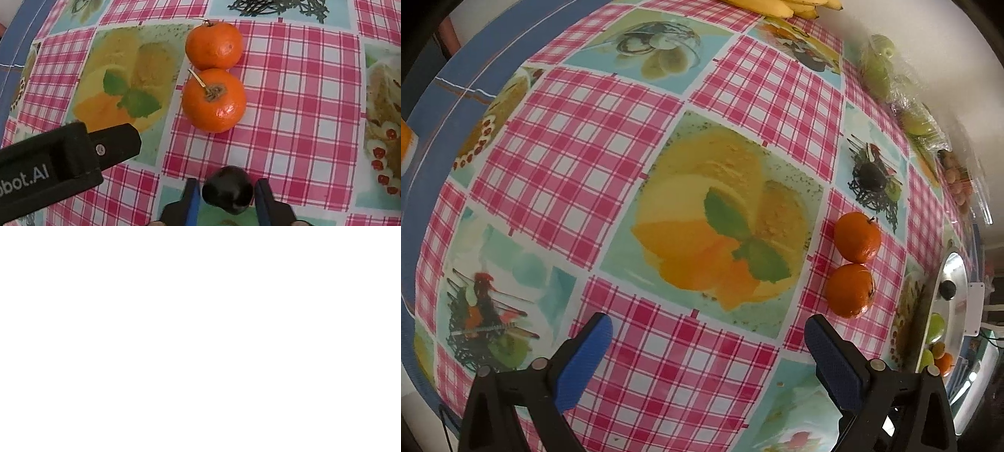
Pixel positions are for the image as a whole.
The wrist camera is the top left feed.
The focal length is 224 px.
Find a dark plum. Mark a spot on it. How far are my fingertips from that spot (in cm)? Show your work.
Where the fingertips would meet: at (226, 189), depth ≈ 12.9 cm
Dark plum: at (227, 194), depth ≈ 11.0 cm
Forward = object depth − fingertip depth = 11.0 − 12.9 = -1.9 cm
Right of the fingertips ≈ 0.0 cm
Down from the fingertips ≈ -0.3 cm
Total distance = √(forward² + right² + down²) = √((-1.9)² + 0.0² + (-0.3)²) = 1.9 cm
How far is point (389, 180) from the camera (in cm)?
11.0
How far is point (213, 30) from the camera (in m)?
0.125
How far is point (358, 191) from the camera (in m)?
0.114
